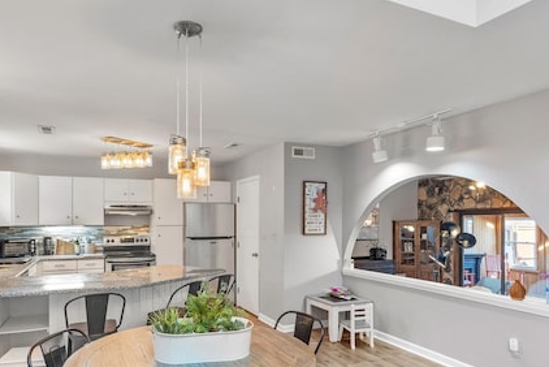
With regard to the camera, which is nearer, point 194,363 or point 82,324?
point 194,363

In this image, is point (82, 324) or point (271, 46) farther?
point (82, 324)

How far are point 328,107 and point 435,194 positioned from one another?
13.3 ft

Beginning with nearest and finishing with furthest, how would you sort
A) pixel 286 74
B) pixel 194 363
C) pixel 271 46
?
pixel 194 363 < pixel 271 46 < pixel 286 74

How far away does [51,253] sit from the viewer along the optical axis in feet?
19.5

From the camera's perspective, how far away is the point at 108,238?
6.38 meters

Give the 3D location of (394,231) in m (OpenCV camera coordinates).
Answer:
(2.06, 0.84, 7.06)

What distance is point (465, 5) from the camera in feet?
7.15

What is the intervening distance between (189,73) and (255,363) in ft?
6.32

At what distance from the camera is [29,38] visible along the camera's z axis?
7.15 ft

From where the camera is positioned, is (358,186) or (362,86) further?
(358,186)

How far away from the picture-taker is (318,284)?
523 centimetres

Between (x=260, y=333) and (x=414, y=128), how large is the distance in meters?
3.00

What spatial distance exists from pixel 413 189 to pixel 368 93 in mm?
4362

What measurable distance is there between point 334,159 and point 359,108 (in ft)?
5.90

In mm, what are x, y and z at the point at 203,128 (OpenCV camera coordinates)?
(-790, -601, 4384)

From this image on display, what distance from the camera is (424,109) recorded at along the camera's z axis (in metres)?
3.80

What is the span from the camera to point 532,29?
228 centimetres

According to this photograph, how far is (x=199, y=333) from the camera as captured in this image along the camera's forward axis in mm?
1855

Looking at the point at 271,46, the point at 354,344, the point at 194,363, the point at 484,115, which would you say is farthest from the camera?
the point at 354,344

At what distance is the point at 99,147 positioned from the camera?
5488mm

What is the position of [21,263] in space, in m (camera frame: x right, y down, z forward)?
(-3.53, 1.12, 5.27)

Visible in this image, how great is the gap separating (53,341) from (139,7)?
2252mm
